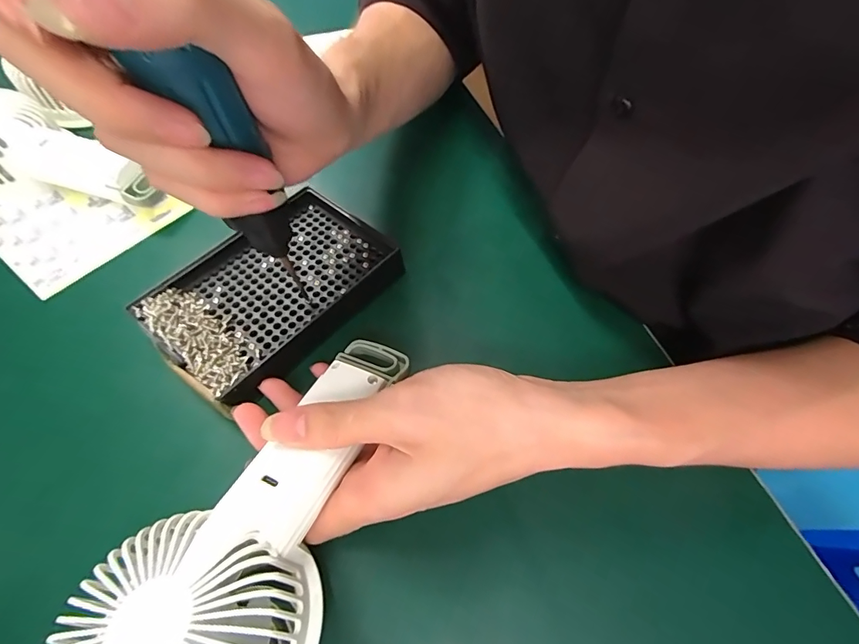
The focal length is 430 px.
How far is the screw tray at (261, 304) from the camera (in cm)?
27.4
